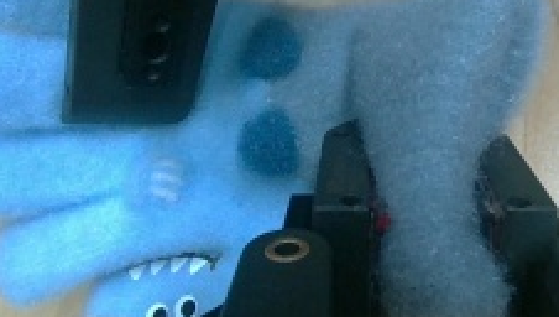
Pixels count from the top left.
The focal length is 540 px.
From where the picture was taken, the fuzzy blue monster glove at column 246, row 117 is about 10 cm away.
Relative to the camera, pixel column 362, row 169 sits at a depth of 8 cm.
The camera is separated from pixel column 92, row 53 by 10 cm.
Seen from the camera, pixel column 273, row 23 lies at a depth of 10 cm.
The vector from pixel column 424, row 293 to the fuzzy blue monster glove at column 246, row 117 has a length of 5 cm.
